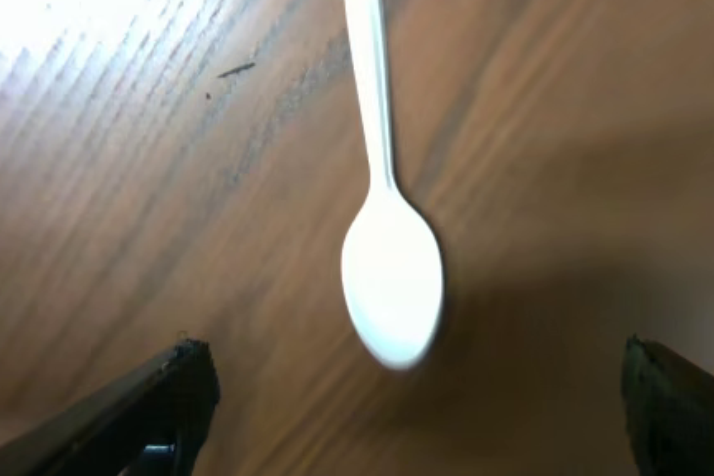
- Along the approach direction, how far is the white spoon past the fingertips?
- 99 millimeters.
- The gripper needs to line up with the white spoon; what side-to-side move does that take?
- 7 millimeters to the left.
